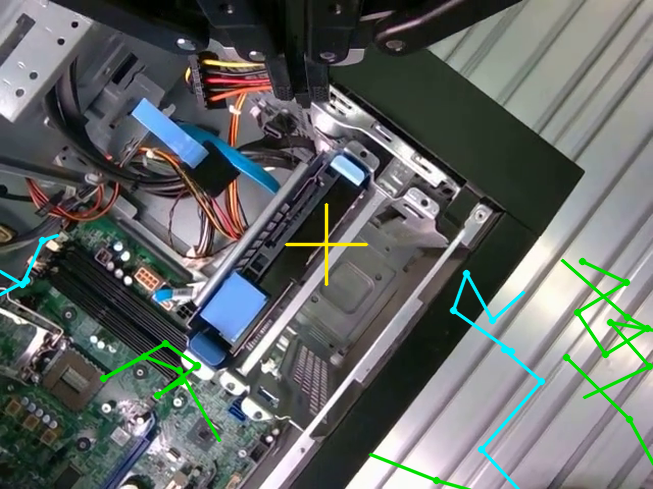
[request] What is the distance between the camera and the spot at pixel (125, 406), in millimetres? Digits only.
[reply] 325
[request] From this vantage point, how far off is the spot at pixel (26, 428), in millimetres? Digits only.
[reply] 323
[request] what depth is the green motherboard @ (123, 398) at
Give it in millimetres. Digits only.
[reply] 326
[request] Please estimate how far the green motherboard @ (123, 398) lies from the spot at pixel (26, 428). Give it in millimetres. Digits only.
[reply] 81
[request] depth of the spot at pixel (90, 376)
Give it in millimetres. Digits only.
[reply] 324
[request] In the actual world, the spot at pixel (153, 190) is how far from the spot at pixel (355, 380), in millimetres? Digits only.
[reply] 206
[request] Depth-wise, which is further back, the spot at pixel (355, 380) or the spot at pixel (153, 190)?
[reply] spot at pixel (153, 190)
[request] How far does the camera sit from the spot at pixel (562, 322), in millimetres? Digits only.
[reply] 344
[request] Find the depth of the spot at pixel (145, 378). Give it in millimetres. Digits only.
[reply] 326
